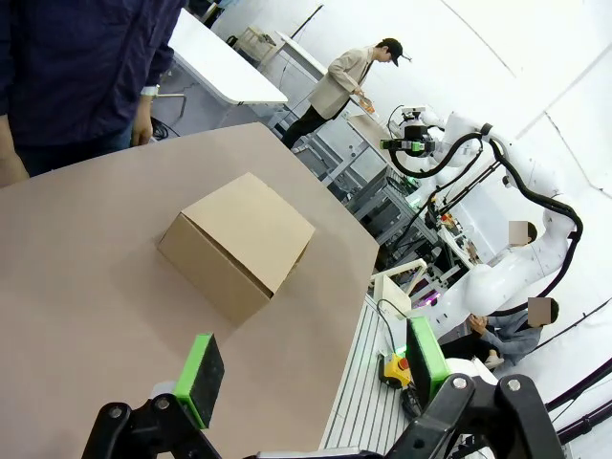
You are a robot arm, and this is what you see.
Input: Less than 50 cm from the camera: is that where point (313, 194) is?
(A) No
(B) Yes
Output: A
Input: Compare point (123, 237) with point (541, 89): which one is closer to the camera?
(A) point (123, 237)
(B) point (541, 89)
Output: A
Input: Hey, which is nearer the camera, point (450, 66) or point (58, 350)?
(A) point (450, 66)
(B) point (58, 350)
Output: B
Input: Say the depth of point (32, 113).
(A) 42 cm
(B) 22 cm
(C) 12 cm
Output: A
